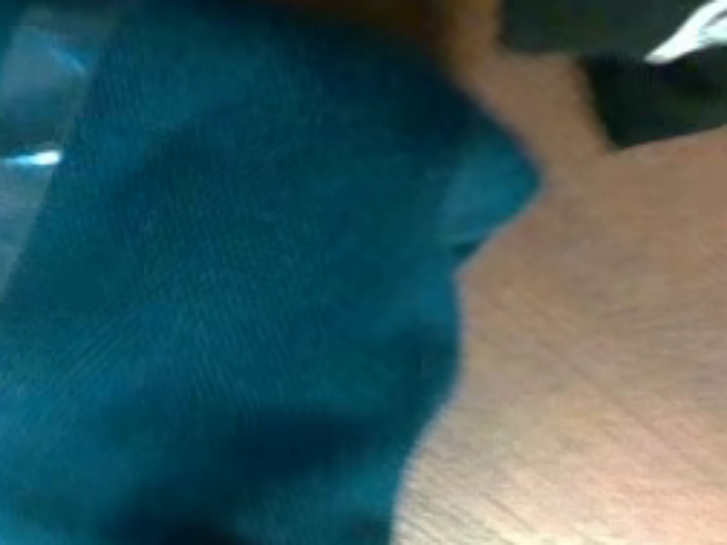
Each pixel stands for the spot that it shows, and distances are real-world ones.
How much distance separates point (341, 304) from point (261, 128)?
0.095 feet

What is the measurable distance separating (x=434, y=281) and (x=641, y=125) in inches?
2.23

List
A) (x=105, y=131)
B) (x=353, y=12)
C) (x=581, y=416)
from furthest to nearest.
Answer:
(x=581, y=416), (x=353, y=12), (x=105, y=131)

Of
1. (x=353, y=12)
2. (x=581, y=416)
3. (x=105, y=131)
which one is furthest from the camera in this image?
(x=581, y=416)

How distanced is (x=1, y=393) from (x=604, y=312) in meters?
0.13

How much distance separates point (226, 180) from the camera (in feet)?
0.46

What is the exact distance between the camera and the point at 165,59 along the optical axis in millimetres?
138

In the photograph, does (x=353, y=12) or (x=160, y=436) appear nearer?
(x=160, y=436)

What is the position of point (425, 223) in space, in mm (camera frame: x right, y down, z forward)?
(9, -7, 150)

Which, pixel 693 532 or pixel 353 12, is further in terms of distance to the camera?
pixel 693 532

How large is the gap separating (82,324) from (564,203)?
10.5cm

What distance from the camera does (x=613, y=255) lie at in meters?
0.20

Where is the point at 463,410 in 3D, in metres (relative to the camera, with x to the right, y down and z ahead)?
(0.022, 0.031, 0.213)

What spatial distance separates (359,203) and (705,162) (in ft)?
0.29

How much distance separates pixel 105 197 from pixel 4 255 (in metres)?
0.02

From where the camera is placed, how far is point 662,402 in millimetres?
215

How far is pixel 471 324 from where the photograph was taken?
0.21 meters

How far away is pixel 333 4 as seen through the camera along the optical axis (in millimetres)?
187

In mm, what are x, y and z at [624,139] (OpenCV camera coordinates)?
(49, -25, 190)

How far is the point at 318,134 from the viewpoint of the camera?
0.464 ft

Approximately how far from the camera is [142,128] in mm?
138

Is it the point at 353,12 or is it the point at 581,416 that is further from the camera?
the point at 581,416

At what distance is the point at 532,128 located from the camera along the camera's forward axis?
0.643 ft
